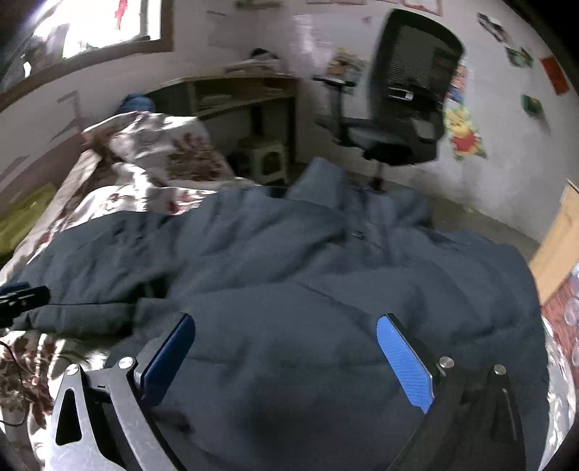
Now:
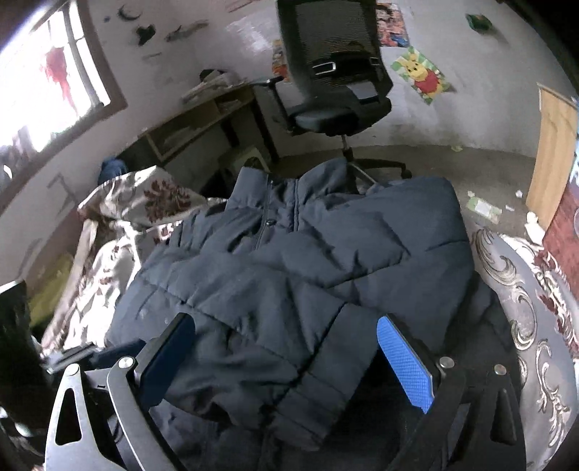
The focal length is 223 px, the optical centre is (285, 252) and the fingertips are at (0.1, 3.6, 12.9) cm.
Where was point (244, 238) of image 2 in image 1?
[331, 244]
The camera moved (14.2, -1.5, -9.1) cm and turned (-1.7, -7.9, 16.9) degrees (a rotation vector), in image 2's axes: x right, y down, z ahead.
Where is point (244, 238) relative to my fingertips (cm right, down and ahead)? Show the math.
Match in image 1: (331, 244)
Lens distortion: small
With the camera's turn undone = (331, 244) rotated by (1.7, 7.9, -16.9) degrees = (358, 219)
Shift in x = 358 - 244 = 114 px
Pixels from centre = 358 - 285 = 73 px
Depth = (focal length * move right - pixels from centre * move ahead) / shift = (223 * 14.2 - 73 * (-9.1)) / 114 = (3166.6 - (-664.3)) / 114 = 3830.9 / 114 = 33.6 cm
Right of the camera = (x - centre x) * depth / focal length = (244 - 285) * 33.6 / 223 = -6.2 cm
Down from the camera = (y - centre y) * depth / focal length = (238 - 252) * 33.6 / 223 = -2.1 cm
Offset = (right, down, depth) - fingertips = (-6.2, -2.1, 33.6) - (0.1, 3.6, 12.9) = (-6.3, -5.7, 20.7) cm
Would closing now pinch that exact spot? no
